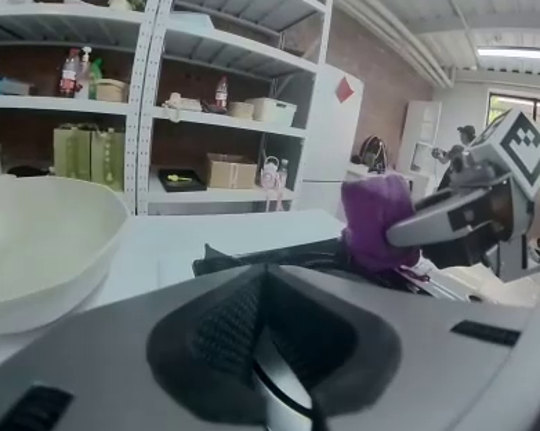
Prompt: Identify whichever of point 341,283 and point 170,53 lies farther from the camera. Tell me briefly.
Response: Looks like point 170,53.

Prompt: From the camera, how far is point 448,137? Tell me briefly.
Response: I'd estimate 3.16 meters.

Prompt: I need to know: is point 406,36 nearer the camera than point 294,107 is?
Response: No

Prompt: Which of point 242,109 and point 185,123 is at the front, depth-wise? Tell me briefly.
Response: Point 242,109 is closer to the camera.

